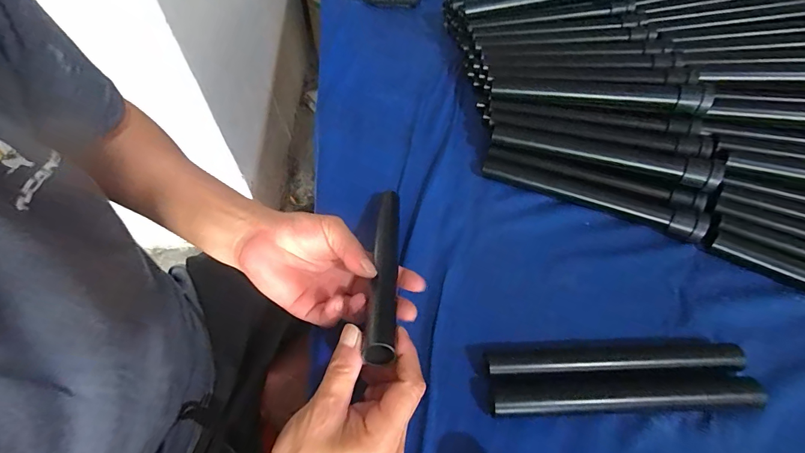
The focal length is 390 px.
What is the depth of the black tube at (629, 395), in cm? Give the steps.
Endpoints: (493, 400), (762, 388)
Real size ≈ 22.5 cm
Apparent size = √((762 - 493)² + (400 - 388)²) = 269 px
Distance from the camera = focal length × real size / apparent size = 390 × 22.5 / 269 = 32.6 cm
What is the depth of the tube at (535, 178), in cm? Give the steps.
Endpoints: (481, 169), (707, 229)
Real size ≈ 27.4 cm
Apparent size = √((707 - 481)² + (229 - 169)²) = 234 px
Distance from the camera = focal length × real size / apparent size = 390 × 27.4 / 234 = 45.7 cm
